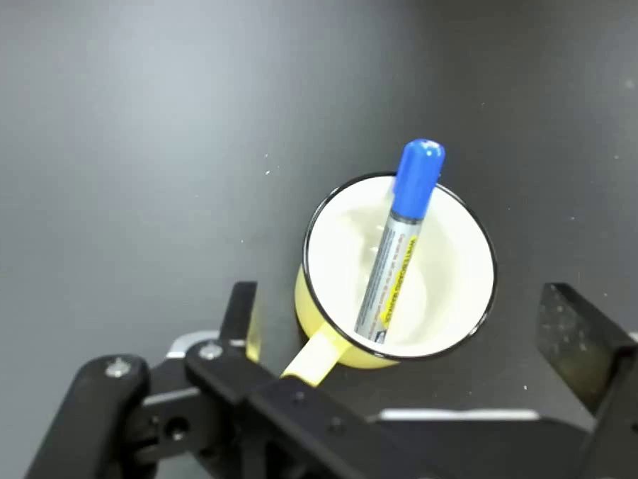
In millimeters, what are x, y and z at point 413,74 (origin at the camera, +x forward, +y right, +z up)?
(396, 71, 125)

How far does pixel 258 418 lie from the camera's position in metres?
0.090

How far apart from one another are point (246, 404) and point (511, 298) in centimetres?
29.1

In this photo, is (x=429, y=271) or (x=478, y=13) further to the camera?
(x=478, y=13)

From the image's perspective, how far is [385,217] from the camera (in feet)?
0.836

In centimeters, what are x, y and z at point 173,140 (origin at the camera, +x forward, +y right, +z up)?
(34.6, -9.7, 6.6)

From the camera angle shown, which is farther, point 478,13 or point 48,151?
point 478,13

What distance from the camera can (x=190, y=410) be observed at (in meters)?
0.113

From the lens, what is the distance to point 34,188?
32.0cm

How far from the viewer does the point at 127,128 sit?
0.343 metres

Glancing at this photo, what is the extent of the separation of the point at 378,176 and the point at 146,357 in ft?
0.549

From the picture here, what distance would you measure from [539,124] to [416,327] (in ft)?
0.785

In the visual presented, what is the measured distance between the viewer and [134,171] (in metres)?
0.334

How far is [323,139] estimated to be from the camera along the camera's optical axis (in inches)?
14.36

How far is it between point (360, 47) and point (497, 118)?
116mm

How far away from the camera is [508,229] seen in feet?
1.195

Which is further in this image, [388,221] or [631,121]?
[631,121]

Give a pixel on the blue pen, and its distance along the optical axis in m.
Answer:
[401,241], 0.219 m
